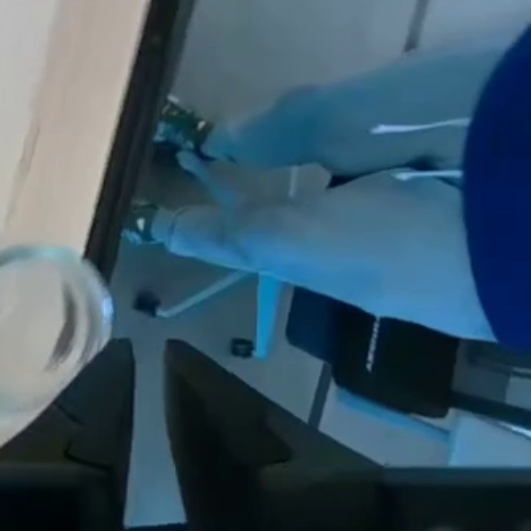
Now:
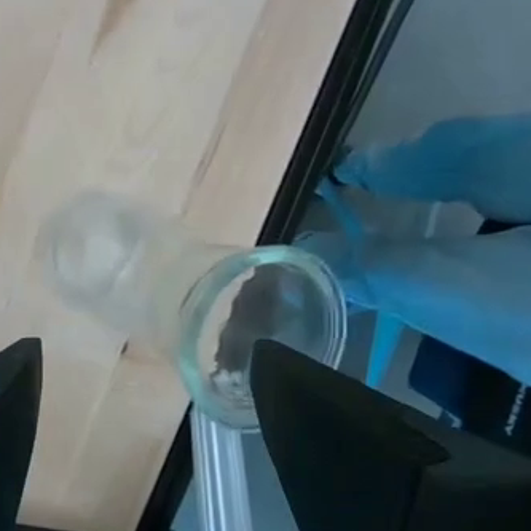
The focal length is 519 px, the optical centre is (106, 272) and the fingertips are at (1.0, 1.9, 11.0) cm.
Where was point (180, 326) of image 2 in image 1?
out of view
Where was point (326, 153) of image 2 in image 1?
[144, 143]
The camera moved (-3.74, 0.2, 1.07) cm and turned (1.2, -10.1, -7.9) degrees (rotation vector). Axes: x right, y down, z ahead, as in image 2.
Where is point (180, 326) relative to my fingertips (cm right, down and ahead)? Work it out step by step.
Same point in image 1: out of view, so can't triangulate
Depth ≈ 12.0 cm
Right of the camera = (x − centre x) × depth ÷ focal length = (180 − 106) × 12.0 ÷ 519 = 1.7 cm
Down from the camera = (y − centre y) × depth ÷ focal length = (326 − 272) × 12.0 ÷ 519 = 1.2 cm
From the fingertips = (right, down, depth) − fingertips = (1.7, 1.2, 12.0) − (1.0, 1.9, 11.0) = (0.7, -0.7, 1.0) cm
Between the fingers? maybe
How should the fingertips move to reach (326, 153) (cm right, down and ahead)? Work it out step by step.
Same point in image 1: (144, 143)
Lens distortion: small
Corrected for the turn = (144, 143) rotated by (-1.2, 10.1, 7.9) degrees = (255, 164)
Disparity in x = 255 − 326 = -71 px
Pixels from centre = 255 − 106 = 149 px
Depth = (focal length × move right − pixels from centre × move ahead) ÷ disparity = (519 × (-3.74) − 149 × 1.07) ÷ (-71) = (-1941.06 − 159.43) ÷ (-71) = -2100.49 ÷ (-71) = 29.6 cm
Right of the camera = (x − centre x) × depth ÷ focal length = (326 − 106) × 29.6 ÷ 519 = 12.5 cm
Down from the camera = (y − centre y) × depth ÷ focal length = (153 − 272) × 29.6 ÷ 519 = -6.8 cm
From the fingertips = (right, down, depth) − fingertips = (12.5, -6.8, 29.6) − (1.0, 1.9, 11.0) = (11.5, -8.7, 18.6) cm
Between the fingers? no
